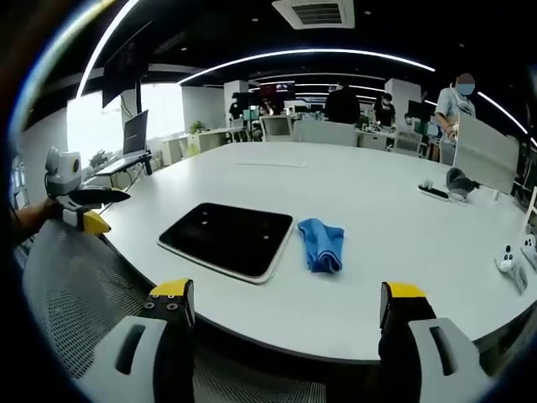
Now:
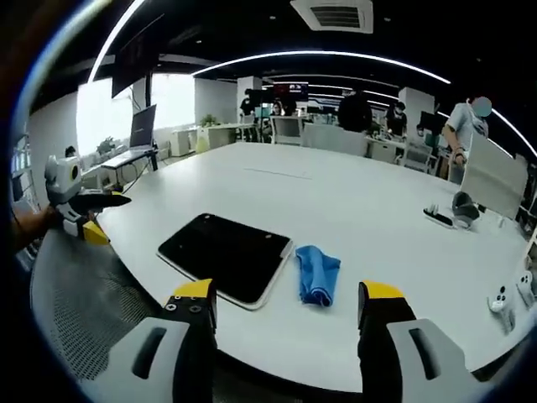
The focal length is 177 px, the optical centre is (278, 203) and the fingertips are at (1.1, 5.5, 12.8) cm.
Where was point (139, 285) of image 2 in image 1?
[138, 274]
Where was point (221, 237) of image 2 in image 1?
[221, 222]
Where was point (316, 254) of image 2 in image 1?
[319, 226]
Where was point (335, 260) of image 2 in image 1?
[338, 229]
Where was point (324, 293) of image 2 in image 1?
[332, 256]
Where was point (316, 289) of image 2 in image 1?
[324, 252]
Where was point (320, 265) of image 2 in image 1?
[324, 234]
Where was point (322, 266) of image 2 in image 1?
[326, 235]
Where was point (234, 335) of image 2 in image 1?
[242, 311]
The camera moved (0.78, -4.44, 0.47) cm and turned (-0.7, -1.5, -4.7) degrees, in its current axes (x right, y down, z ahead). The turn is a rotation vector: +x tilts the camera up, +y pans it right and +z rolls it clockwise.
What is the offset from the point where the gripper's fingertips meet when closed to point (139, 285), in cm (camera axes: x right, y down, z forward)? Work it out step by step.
Same point in image 1: (138, 274)
Lens distortion: too large to triangulate
Depth by eye ≈ 20.2 cm
Right of the camera ≈ -23.3 cm
Down from the camera ≈ 13.7 cm
Offset = (right, down, depth) − fingertips = (-23.3, 13.7, 20.2) − (1.1, 5.5, 12.8) = (-24.4, 8.2, 7.4) cm
Between the fingers? no
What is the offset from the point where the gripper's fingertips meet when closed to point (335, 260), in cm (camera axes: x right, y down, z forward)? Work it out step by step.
Same point in image 1: (338, 229)
Lens distortion: too large to triangulate
Depth by eye ≈ 26.1 cm
Right of the camera ≈ 8.9 cm
Down from the camera ≈ 9.1 cm
Offset = (right, down, depth) − fingertips = (8.9, 9.1, 26.1) − (1.1, 5.5, 12.8) = (7.8, 3.6, 13.3) cm
Between the fingers? no
